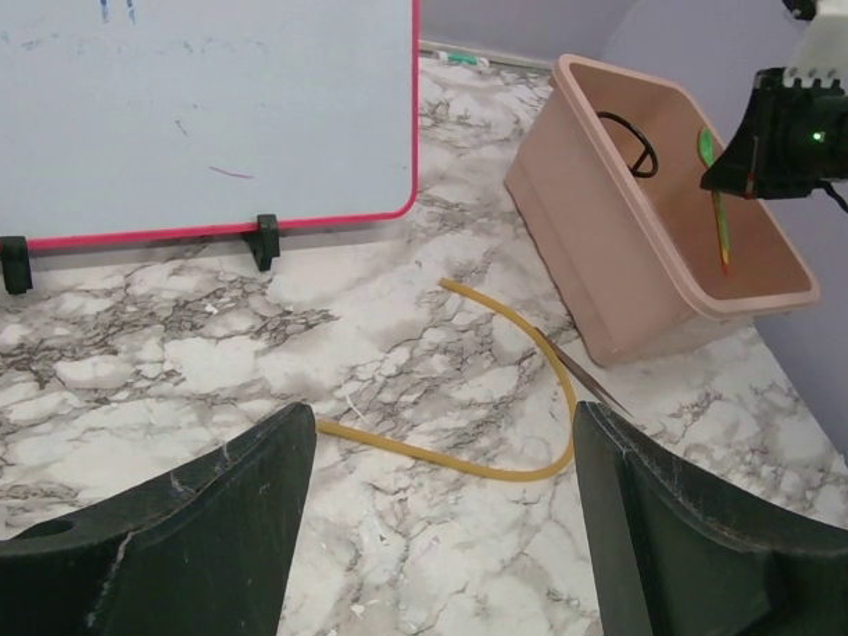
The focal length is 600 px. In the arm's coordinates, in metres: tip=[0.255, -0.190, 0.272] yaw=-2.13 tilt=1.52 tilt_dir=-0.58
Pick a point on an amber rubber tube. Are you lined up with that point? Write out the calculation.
Amber rubber tube: pixel (505, 475)
Where the gripper would land, going straight down: (240, 621)
Gap right in the image ≈ 0.172 m
Gap up in the image ≈ 0.122 m
Image right, in the arm's axes = (cos(yaw), sin(yaw)) = (cos(-2.13), sin(-2.13)) = (-0.531, -0.848)
Image up, in the arm's axes = (-sin(yaw), cos(yaw)) = (0.848, -0.531)
Move = gap right * image right + gap up * image up = 0.172 * (-0.531, -0.848) + 0.122 * (0.848, -0.531) = (0.012, -0.211) m
New position = tip + move = (0.255, -0.190) + (0.012, -0.211) = (0.267, -0.401) m
Length of the move = sqrt(0.012^2 + (-0.211)^2) = 0.211 m
Lined up (within 0.02 m)? 0.211 >= 0.02, so no
